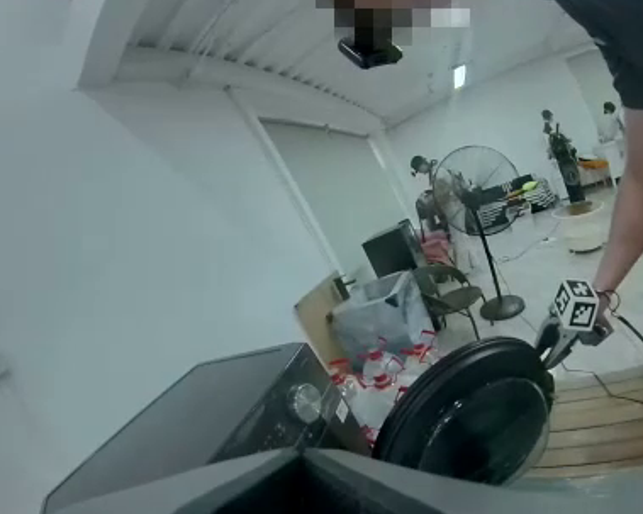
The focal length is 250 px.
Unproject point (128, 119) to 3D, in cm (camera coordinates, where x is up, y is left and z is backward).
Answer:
(82.8, 103.0, -116.7)

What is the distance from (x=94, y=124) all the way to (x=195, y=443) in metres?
1.567

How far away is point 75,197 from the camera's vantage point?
33.50 inches

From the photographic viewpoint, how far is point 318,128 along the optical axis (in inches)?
127.86

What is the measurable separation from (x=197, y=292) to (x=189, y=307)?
0.092m

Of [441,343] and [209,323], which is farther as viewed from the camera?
[441,343]

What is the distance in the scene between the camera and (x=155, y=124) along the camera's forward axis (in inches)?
50.93

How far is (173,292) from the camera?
1.054 m

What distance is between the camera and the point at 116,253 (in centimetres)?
91.8

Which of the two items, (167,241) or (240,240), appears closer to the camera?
(167,241)

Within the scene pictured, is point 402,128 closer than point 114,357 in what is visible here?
No

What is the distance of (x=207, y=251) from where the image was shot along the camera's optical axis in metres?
1.272

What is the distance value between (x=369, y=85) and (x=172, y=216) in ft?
11.208

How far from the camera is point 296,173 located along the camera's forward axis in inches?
94.79

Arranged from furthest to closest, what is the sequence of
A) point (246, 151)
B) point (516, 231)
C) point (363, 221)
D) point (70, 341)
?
point (516, 231) > point (363, 221) > point (246, 151) > point (70, 341)

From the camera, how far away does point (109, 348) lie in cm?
75.8

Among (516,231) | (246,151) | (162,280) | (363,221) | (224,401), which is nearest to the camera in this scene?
(224,401)

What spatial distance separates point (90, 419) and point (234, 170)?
159.4 cm

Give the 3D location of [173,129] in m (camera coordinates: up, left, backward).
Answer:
(0.813, 0.859, -1.386)

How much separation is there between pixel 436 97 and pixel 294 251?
14.216ft

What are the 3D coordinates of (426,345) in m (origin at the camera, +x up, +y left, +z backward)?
(-0.426, -0.542, -1.197)

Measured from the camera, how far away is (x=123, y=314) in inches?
33.47

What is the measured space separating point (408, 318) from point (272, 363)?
1263mm
